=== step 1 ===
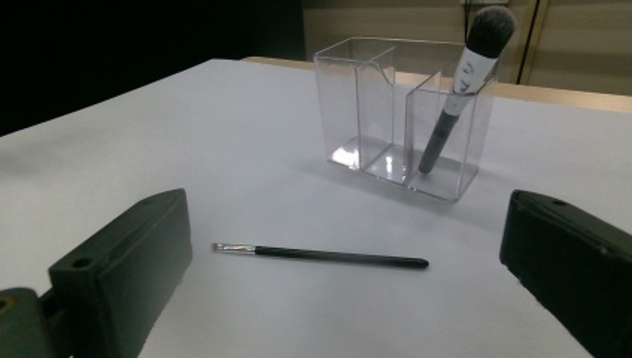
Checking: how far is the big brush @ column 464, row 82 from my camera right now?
approx. 7.6 inches
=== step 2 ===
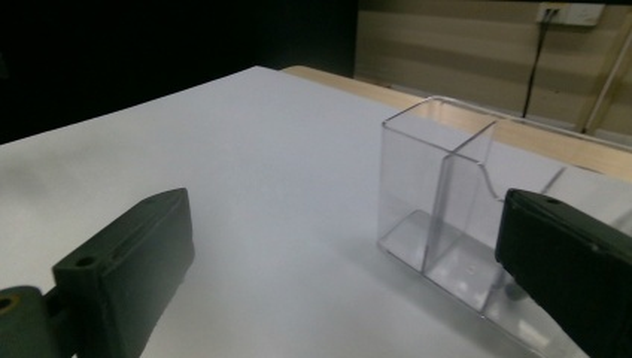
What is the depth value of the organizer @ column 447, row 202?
approx. 6.9 inches
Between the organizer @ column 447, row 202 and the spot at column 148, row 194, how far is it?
approx. 10.9 inches
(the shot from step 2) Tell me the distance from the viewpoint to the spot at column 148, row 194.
approx. 12.5 inches
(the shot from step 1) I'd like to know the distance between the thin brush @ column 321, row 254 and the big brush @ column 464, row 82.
approx. 5.5 inches
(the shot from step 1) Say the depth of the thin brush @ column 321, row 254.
approx. 8.5 inches
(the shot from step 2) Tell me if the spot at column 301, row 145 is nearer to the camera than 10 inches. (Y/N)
N
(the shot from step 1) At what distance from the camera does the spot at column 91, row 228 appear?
approx. 10.7 inches
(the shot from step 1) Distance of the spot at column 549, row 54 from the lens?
approx. 47.6 inches
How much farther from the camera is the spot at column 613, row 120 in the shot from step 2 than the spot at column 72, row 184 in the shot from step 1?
31.1 inches
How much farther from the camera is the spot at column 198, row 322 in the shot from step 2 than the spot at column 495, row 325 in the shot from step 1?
1.4 inches
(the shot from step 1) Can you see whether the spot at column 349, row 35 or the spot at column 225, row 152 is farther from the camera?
the spot at column 349, row 35
